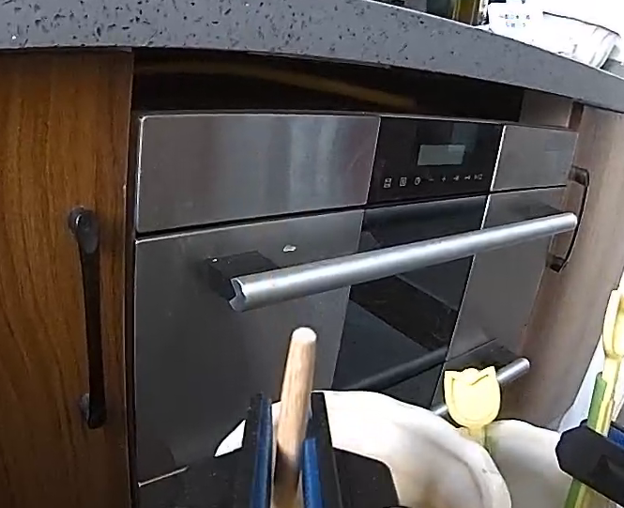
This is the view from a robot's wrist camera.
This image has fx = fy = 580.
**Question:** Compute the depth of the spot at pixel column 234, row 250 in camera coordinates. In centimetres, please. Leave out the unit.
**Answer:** 39.8

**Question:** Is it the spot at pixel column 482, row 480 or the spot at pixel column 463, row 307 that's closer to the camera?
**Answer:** spot at pixel column 482, row 480

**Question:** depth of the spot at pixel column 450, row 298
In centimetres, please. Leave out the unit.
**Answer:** 62.1

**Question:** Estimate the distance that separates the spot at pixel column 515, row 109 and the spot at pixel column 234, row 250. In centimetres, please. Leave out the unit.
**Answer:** 48.8

